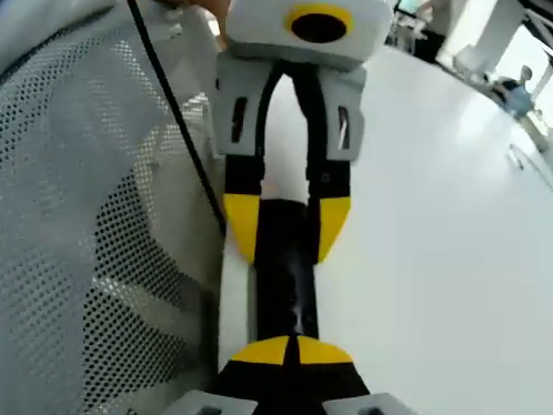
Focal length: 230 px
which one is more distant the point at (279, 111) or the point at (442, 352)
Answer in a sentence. Of the point at (279, 111) and the point at (442, 352), the one farther from the camera is the point at (279, 111).
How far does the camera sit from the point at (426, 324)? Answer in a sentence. The distance from the camera to the point at (426, 324) is 14.0 centimetres.
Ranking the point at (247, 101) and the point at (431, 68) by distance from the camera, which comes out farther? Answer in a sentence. Measured from the camera, the farther of the point at (247, 101) and the point at (431, 68) is the point at (431, 68).
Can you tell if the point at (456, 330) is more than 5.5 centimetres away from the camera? Yes.
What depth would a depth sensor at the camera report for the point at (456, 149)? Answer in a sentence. The z-distance from the camera to the point at (456, 149) is 28.3 centimetres.
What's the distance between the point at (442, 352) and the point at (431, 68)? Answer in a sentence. The straight-line distance between the point at (442, 352) and the point at (431, 68) is 83.0 centimetres.
